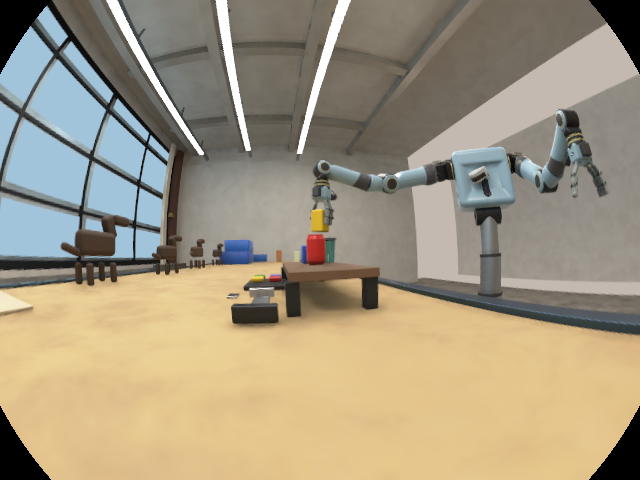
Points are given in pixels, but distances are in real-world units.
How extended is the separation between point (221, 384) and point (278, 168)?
5.930 m

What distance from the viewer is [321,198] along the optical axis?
0.845 m

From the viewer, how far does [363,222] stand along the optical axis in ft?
19.621

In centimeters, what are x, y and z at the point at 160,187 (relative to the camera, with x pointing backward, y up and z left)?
(-400.0, 122.1, 370.9)

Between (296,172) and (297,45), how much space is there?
3621mm

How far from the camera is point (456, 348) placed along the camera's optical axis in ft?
0.709

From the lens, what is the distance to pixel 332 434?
0.111 meters

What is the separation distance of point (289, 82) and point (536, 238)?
22.466 ft

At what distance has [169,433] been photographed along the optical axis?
8.4 cm

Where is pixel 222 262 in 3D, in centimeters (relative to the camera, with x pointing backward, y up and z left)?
(-291.9, -32.6, 141.2)

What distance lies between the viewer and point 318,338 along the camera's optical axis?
31.1cm

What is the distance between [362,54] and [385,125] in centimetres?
242.0

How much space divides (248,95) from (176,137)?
250.9 centimetres

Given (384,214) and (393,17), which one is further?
(384,214)

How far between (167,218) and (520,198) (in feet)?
30.746

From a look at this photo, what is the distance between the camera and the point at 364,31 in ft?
6.590

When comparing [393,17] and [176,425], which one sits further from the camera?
[393,17]

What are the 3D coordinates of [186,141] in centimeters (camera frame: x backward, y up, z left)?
(-432.0, 245.8, 333.1)

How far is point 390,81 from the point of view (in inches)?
121.43

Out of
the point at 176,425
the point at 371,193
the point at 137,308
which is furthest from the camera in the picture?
the point at 371,193

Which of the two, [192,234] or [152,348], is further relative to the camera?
[192,234]

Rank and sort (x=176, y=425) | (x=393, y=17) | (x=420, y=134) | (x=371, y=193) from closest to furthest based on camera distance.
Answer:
(x=176, y=425) < (x=393, y=17) < (x=420, y=134) < (x=371, y=193)

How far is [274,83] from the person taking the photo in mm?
3147
